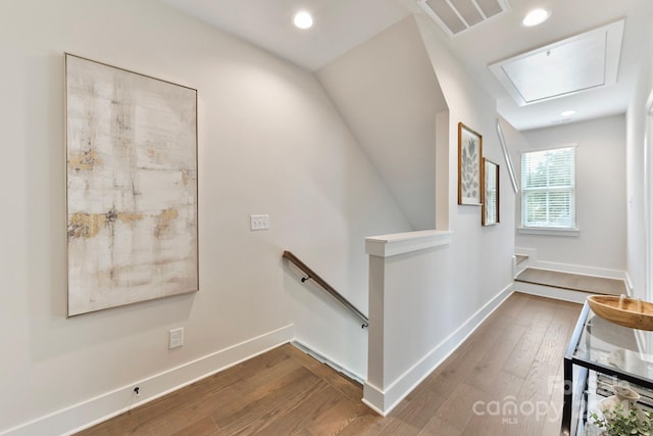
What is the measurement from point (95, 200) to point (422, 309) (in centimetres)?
214

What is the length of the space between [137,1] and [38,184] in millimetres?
1188

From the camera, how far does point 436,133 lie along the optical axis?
236cm

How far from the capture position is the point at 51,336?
1417 millimetres

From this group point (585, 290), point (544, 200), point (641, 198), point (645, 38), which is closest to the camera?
point (645, 38)

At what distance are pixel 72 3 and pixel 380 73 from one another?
1.99 meters

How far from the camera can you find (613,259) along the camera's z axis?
427cm

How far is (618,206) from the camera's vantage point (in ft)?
13.8

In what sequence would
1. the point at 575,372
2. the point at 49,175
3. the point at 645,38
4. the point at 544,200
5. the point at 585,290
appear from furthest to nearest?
1. the point at 544,200
2. the point at 585,290
3. the point at 645,38
4. the point at 49,175
5. the point at 575,372

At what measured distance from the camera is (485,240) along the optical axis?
3025 millimetres

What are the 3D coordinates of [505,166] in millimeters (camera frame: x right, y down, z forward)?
(2351, -670, 3625)

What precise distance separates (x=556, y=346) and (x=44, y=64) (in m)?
4.05

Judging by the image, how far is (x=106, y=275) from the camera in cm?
154

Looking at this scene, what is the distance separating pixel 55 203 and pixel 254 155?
3.93 ft

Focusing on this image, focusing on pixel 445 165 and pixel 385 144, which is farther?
pixel 385 144

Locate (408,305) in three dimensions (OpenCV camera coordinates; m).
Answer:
(0.55, 0.58, 1.84)

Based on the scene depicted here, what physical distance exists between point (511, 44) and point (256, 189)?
239 cm

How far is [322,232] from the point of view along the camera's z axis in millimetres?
2703

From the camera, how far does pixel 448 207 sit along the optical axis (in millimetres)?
2281

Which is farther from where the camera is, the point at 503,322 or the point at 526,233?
the point at 526,233

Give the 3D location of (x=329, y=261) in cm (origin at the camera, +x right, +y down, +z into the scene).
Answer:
(3, 44, 277)

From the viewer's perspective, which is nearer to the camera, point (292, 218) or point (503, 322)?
point (292, 218)

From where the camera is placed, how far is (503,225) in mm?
3564
